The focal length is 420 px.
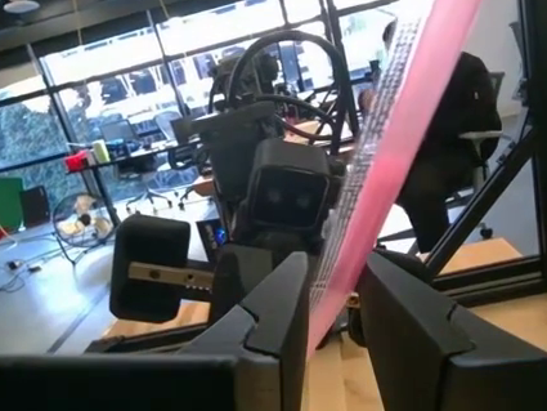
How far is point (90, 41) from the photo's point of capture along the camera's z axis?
172.34 inches

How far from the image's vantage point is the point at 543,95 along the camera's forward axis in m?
0.48

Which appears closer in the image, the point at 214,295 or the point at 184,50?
the point at 214,295

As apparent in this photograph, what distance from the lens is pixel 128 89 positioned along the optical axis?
4473 millimetres

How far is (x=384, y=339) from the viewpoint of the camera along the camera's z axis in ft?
0.27

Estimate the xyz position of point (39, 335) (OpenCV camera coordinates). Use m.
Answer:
(-1.567, 0.872, 2.880)

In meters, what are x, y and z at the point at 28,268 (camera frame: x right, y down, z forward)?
(-2.398, 0.619, 4.223)

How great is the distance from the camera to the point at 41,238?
4755mm

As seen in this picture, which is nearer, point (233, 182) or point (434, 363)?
point (434, 363)

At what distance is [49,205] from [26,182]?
1.158 ft

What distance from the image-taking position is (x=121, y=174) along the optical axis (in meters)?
4.42

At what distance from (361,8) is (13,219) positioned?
4.25 meters

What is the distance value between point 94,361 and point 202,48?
469.8cm

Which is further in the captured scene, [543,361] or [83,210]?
[83,210]

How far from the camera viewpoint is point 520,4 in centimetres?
46.4

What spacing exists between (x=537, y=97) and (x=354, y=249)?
51.3 centimetres

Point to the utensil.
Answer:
(398, 134)

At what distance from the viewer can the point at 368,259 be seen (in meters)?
0.10
